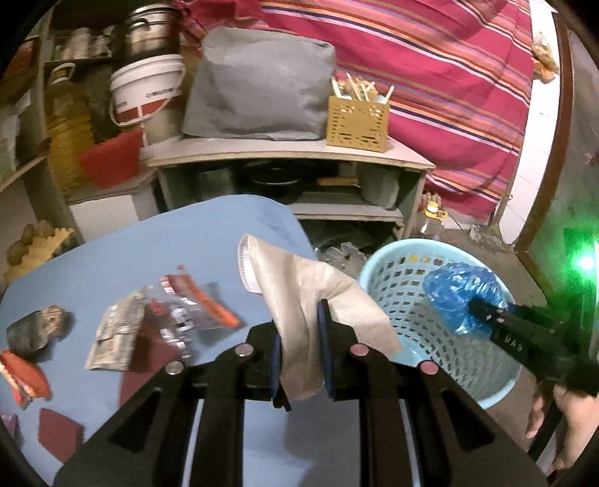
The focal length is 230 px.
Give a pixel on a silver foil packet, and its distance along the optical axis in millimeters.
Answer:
[115, 333], 159 millimeters

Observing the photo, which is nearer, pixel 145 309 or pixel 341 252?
pixel 145 309

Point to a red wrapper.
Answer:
[26,374]

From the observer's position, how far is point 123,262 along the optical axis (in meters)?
0.28

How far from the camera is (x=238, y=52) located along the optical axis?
1.459 ft

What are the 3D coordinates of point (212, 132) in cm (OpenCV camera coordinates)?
(-28.8, -37.5, 65.6)

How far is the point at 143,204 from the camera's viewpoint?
0.53 m

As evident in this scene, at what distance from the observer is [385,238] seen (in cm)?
82.5

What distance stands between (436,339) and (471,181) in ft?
3.50

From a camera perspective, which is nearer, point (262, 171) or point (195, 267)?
point (195, 267)

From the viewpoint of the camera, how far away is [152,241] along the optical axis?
323 millimetres

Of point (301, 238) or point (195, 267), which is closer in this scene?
point (195, 267)

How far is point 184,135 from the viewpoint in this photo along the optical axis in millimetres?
714

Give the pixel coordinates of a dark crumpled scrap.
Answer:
(33, 330)

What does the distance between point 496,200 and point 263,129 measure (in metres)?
1.45

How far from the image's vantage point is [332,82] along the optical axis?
1.665 feet

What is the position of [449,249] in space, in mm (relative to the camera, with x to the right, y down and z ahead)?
(231, 5, 305)

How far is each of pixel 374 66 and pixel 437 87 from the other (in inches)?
11.94

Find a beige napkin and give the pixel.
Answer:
[310,299]

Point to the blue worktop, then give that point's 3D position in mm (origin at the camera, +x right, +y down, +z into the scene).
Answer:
(149,255), at (-231, 14, 300)

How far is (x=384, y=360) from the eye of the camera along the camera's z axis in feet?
0.22

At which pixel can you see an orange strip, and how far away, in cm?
(216, 308), 20.2 cm

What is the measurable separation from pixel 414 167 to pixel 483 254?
106.5 centimetres
